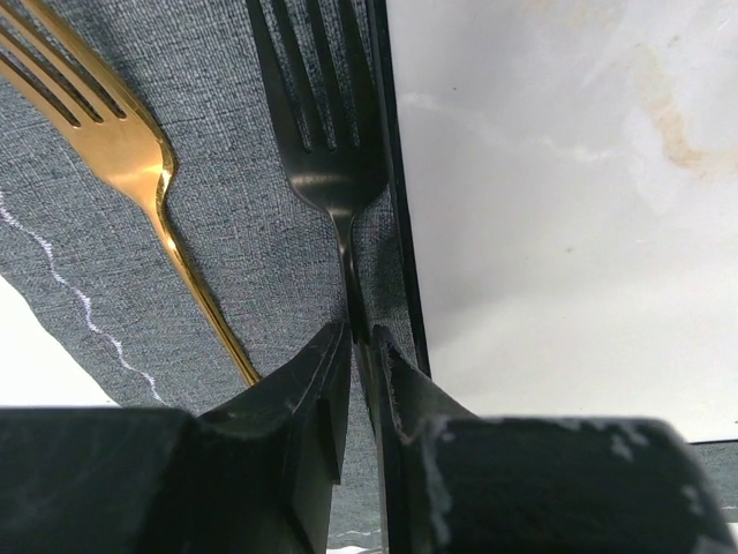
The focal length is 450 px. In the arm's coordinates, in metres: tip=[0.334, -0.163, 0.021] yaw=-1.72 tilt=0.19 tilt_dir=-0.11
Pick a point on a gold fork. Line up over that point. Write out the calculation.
Gold fork: at (113, 133)
Going straight down, the gripper lands at: (360, 329)
Error right in the picture ≈ -0.059 m
Error up in the picture ≈ 0.066 m
Picture right, in the arm's axes = (cos(yaw), sin(yaw)) = (cos(-1.72), sin(-1.72)) = (-0.149, -0.989)
Picture up, in the arm's axes = (-sin(yaw), cos(yaw)) = (0.989, -0.149)
Move = error right × picture right + error up × picture up = -0.059 × (-0.149, -0.989) + 0.066 × (0.989, -0.149) = (0.074, 0.049) m
Target = tip + move = (0.334, -0.163) + (0.074, 0.049) = (0.408, -0.114) m
Distance to move = √(0.074² + 0.049²) = 0.089 m
Lined up already (within 0.02 m)? 0.089 ≥ 0.02, so no
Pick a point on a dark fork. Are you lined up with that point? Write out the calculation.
Dark fork: at (339, 178)
Going straight down, the gripper lands at: (360, 329)
Error right in the picture ≈ -0.004 m
Error up in the picture ≈ 0.054 m
Picture right, in the arm's axes = (cos(yaw), sin(yaw)) = (cos(-1.72), sin(-1.72)) = (-0.149, -0.989)
Picture up, in the arm's axes = (-sin(yaw), cos(yaw)) = (0.989, -0.149)
Move = error right × picture right + error up × picture up = -0.004 × (-0.149, -0.989) + 0.054 × (0.989, -0.149) = (0.054, -0.004) m
Target = tip + move = (0.334, -0.163) + (0.054, -0.004) = (0.388, -0.167) m
Distance to move = √(0.054² + (-0.004)²) = 0.054 m
Lined up (within 0.02 m)? 0.054 ≥ 0.02, so no
